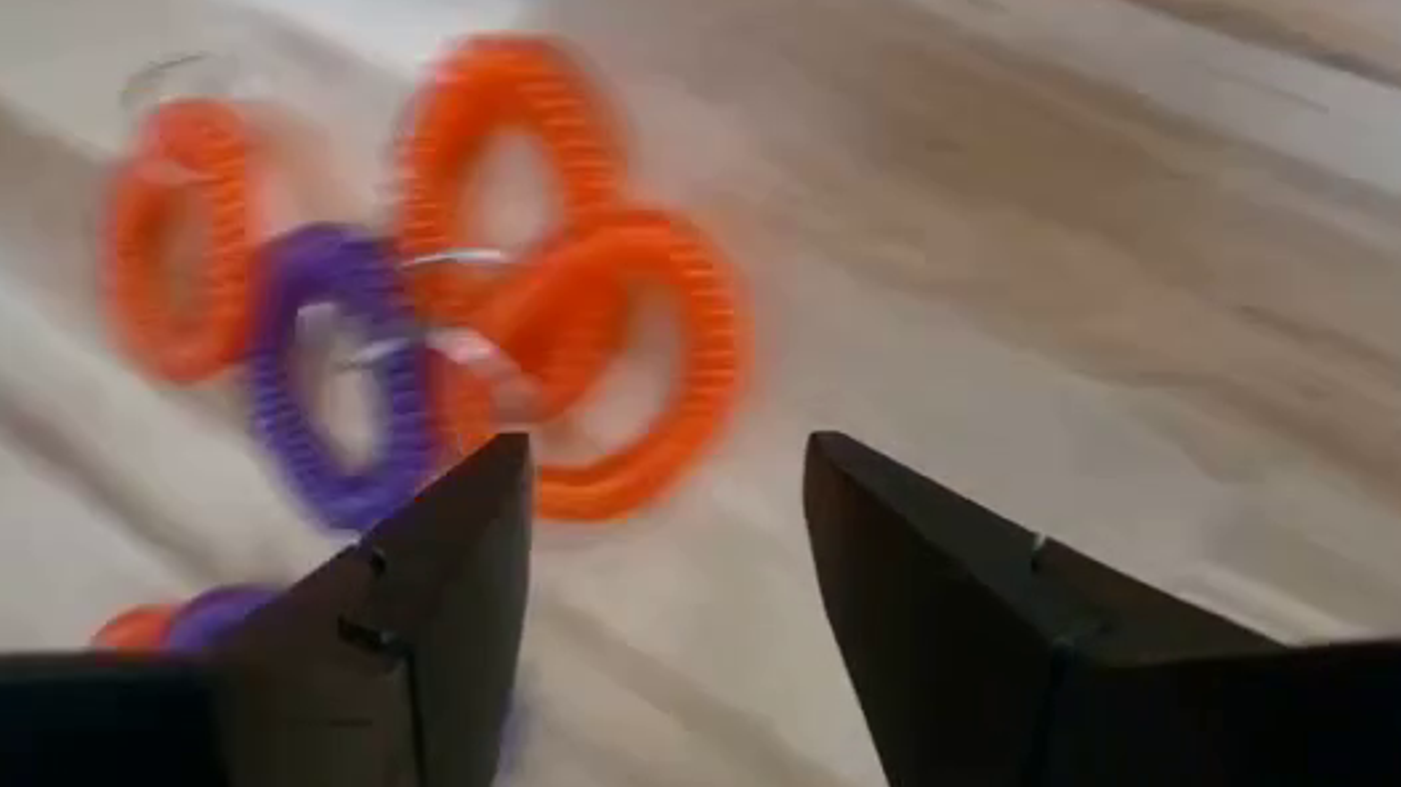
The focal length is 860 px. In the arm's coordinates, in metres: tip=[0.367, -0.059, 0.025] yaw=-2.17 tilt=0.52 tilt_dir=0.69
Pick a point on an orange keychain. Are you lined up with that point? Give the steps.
Orange keychain: pixel (628, 245)
Where the gripper would land: (762, 394)
Offset right in the picture ≈ -0.019 m
Offset up in the picture ≈ 0.024 m
Picture right, in the arm's axes = (cos(yaw), sin(yaw)) = (cos(-2.17), sin(-2.17)) = (-0.564, -0.826)
Picture up, in the arm's axes = (-sin(yaw), cos(yaw)) = (0.826, -0.564)
Move = offset right · picture right + offset up · picture up = -0.019 · (-0.564, -0.826) + 0.024 · (0.826, -0.564) = (0.031, 0.002) m
Target = tip + move = (0.367, -0.059) + (0.031, 0.002) = (0.398, -0.057) m
Length of the move = √(0.031² + 0.002²) = 0.031 m
Lined up (within 0.02 m)? 0.031 ≥ 0.02, so no
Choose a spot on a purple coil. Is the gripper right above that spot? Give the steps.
Purple coil: pixel (328, 261)
Where the gripper would land: (762, 394)
Offset right in the picture ≈ -0.082 m
Offset up in the picture ≈ 0.017 m
Picture right, in the arm's axes = (cos(yaw), sin(yaw)) = (cos(-2.17), sin(-2.17)) = (-0.564, -0.826)
Picture up, in the arm's axes = (-sin(yaw), cos(yaw)) = (0.826, -0.564)
Move = offset right · picture right + offset up · picture up = -0.082 · (-0.564, -0.826) + 0.017 · (0.826, -0.564) = (0.060, 0.058) m
Target = tip + move = (0.367, -0.059) + (0.060, 0.058) = (0.427, -0.001) m
Length of the move = √(0.060² + 0.058²) = 0.083 m
Lined up (within 0.02 m)? 0.083 ≥ 0.02, so no
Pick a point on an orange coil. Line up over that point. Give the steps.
Orange coil: pixel (198, 139)
Where the gripper would land: (762, 394)
Offset right in the picture ≈ -0.116 m
Offset up in the picture ≈ 0.040 m
Picture right, in the arm's axes = (cos(yaw), sin(yaw)) = (cos(-2.17), sin(-2.17)) = (-0.564, -0.826)
Picture up, in the arm's axes = (-sin(yaw), cos(yaw)) = (0.826, -0.564)
Move = offset right · picture right + offset up · picture up = -0.116 · (-0.564, -0.826) + 0.040 · (0.826, -0.564) = (0.098, 0.073) m
Target = tip + move = (0.367, -0.059) + (0.098, 0.073) = (0.465, 0.014) m
Length of the move = √(0.098² + 0.073²) = 0.122 m
Lined up before moving (within 0.02 m)? 0.122 ≥ 0.02, so no
